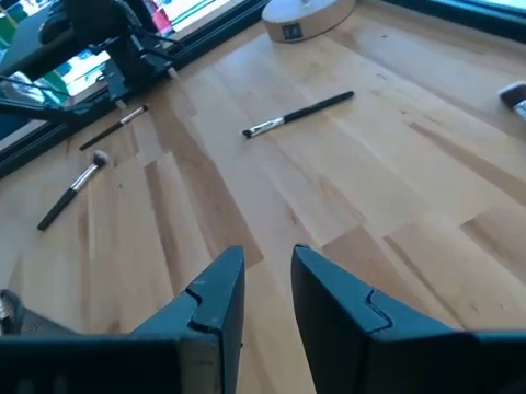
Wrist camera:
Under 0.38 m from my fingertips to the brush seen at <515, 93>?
yep
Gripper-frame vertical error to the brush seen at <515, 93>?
up 0.034 m
